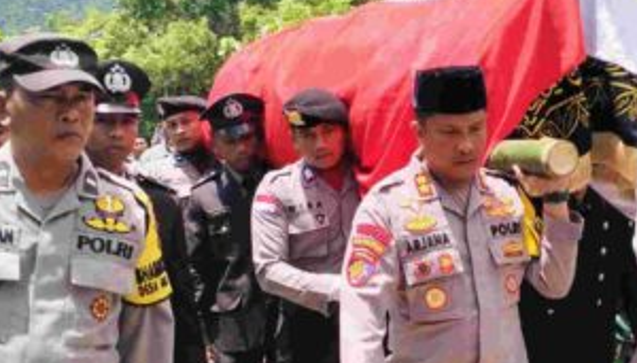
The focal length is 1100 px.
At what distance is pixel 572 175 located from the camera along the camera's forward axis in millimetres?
3139

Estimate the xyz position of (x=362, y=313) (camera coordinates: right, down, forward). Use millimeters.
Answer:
(119, 358, 2980)

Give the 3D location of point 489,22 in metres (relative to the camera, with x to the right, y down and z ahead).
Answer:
(0.59, -0.55, 3.76)

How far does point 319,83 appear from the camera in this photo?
4.62 meters

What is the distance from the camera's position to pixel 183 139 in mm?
6072

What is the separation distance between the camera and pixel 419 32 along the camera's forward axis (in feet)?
13.8

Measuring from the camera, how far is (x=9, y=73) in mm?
2537

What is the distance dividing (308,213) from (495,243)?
1.31 meters

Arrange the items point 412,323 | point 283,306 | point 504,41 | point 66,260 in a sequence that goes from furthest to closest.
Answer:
1. point 283,306
2. point 504,41
3. point 412,323
4. point 66,260

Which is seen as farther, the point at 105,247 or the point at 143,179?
the point at 143,179

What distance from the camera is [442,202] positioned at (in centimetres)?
305

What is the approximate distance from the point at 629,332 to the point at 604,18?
1.42 meters

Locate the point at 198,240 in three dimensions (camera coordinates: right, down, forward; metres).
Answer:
(-0.54, 0.27, 5.08)

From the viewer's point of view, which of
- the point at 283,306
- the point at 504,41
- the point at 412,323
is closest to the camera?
the point at 412,323

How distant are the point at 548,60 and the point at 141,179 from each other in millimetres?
1545

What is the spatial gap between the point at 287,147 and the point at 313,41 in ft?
1.76

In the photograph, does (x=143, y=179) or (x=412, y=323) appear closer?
(x=412, y=323)

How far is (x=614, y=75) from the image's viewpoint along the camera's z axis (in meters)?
3.75

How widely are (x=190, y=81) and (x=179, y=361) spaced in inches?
1030

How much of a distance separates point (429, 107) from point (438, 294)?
51 centimetres

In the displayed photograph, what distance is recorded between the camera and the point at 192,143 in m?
6.09

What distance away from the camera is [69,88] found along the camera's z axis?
250 centimetres

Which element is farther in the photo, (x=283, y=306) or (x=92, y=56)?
(x=283, y=306)
